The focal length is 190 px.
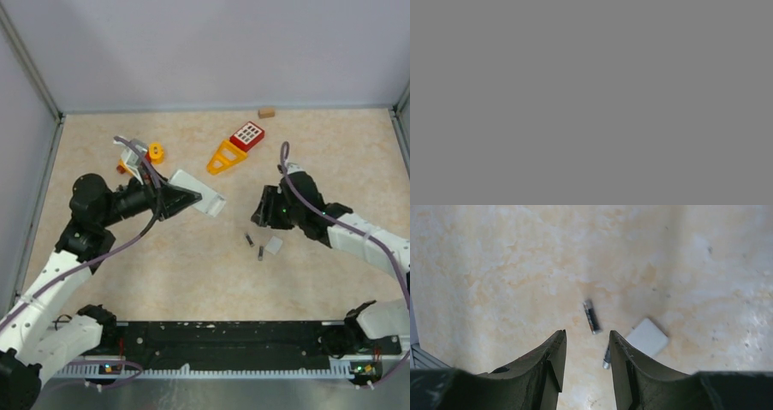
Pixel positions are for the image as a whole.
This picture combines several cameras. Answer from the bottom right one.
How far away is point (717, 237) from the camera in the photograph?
16.0cm

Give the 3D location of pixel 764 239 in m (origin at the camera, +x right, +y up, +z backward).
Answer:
(0.138, 0.055, -0.146)

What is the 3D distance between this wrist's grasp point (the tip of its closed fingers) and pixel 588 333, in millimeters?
98

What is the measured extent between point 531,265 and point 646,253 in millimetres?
171

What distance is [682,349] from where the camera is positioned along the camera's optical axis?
0.191 m

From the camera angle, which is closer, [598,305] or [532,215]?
[598,305]

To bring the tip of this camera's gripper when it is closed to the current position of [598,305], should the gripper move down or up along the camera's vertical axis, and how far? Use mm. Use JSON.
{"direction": "up", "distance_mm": 24}

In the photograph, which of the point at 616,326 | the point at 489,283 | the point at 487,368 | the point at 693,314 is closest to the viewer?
the point at 693,314

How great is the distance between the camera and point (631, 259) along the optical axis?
201 millimetres

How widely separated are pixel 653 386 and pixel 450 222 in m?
0.479

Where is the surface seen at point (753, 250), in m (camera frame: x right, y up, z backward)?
(0.133, 0.048, -0.150)

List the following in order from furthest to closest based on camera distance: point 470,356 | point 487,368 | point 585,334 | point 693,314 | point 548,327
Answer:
point 470,356 → point 487,368 → point 548,327 → point 585,334 → point 693,314

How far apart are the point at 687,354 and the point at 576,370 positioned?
0.149m

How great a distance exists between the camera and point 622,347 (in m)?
0.103

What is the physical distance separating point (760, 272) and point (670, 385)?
0.557 ft

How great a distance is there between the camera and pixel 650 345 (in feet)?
0.679

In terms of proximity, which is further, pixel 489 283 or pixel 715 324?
pixel 489 283

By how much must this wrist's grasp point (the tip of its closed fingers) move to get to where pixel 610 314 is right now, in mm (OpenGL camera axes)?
(26, 14, -76)

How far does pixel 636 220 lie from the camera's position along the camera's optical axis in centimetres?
19.2

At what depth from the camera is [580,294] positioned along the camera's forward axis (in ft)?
0.794

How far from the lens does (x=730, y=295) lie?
0.534ft

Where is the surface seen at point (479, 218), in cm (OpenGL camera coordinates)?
(-19.7, 15.8, -32.1)

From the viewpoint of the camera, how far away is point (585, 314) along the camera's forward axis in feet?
0.800

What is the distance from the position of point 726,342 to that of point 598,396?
0.171m

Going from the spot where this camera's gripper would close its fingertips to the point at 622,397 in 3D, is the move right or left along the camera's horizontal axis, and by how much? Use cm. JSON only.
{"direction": "right", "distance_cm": 1.8}

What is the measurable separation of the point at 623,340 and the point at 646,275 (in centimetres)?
10.2

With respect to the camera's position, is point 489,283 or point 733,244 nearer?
point 733,244
